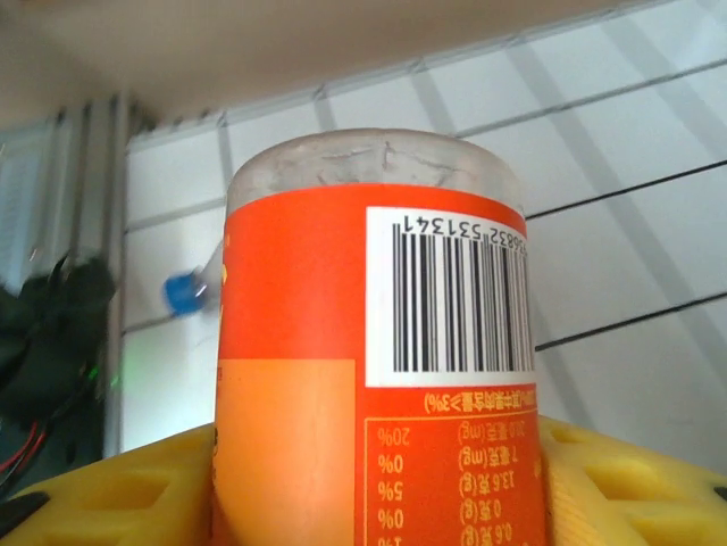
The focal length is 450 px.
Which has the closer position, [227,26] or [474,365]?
[474,365]

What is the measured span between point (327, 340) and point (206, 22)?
47.6cm

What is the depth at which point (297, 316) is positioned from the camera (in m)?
0.063

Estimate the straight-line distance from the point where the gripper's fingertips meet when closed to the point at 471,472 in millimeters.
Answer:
37

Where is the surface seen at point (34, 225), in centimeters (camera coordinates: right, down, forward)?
(-30.2, -4.8, 40.8)

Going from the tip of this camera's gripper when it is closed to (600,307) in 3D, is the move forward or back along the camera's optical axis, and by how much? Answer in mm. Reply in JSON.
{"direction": "forward", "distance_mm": 214}

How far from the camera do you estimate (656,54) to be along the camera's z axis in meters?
0.409

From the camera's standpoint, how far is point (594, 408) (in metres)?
0.278

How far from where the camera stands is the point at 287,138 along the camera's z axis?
418 mm

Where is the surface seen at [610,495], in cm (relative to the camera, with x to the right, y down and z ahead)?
(3.8, 3.3, 6.8)

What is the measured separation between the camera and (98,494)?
0.067 m

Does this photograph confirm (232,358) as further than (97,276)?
No

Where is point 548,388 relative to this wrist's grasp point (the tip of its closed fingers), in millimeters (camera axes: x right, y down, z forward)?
(117, 37, 195)

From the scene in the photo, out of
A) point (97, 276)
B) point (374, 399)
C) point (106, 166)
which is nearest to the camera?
point (374, 399)

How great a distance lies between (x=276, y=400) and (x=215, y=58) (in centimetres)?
49.1

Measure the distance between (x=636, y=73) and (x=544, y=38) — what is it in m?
0.093

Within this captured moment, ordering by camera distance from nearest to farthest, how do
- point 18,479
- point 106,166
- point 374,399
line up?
point 374,399 < point 18,479 < point 106,166

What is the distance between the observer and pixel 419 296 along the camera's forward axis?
6.3 cm

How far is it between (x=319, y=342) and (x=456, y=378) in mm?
19

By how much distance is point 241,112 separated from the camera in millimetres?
443

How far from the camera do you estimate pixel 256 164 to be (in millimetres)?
75

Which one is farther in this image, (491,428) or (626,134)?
(626,134)

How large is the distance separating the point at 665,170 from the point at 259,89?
0.396 metres

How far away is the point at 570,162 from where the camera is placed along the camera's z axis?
366 millimetres

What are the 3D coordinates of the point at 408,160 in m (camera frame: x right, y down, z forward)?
(0.007, -0.018, 0.068)

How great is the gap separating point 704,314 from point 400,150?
0.321 m

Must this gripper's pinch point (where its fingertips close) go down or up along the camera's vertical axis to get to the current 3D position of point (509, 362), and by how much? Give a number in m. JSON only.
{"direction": "up", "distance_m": 0.022}
